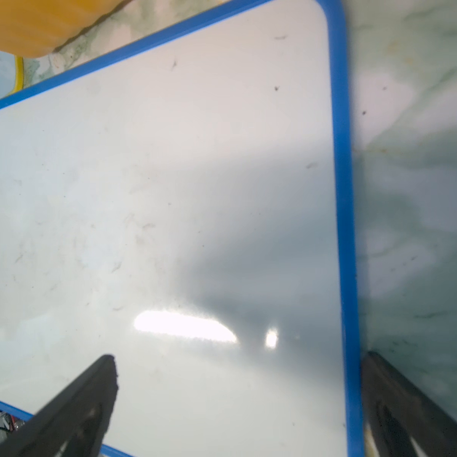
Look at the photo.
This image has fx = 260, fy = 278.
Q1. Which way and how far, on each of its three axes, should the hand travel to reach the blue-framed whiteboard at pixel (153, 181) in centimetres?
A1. Left: 4.4 cm, up: 4.3 cm, forward: 7.7 cm

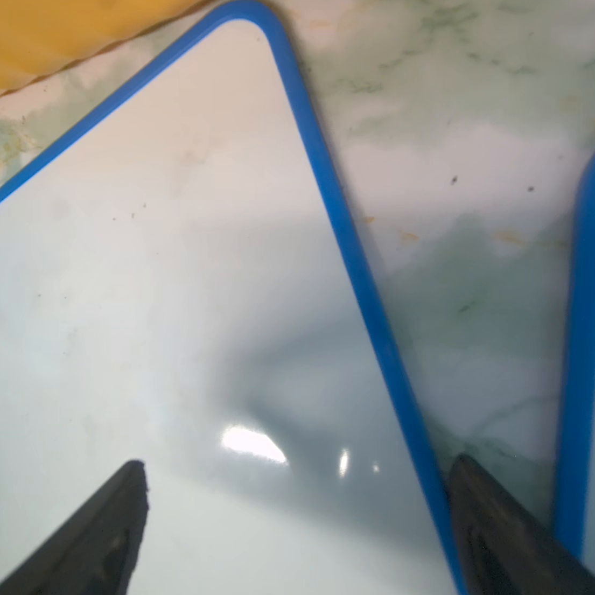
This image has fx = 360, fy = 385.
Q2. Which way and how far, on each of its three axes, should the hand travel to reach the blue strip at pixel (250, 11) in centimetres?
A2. Left: 1.2 cm, up: 10.8 cm, forward: 8.1 cm

